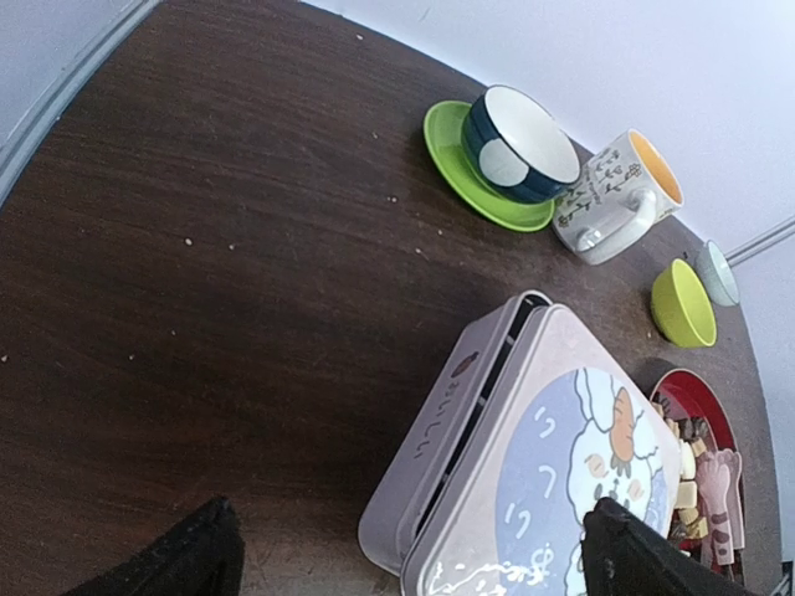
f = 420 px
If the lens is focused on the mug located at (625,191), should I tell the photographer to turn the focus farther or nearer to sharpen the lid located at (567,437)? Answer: nearer
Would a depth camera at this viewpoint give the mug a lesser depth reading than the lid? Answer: no
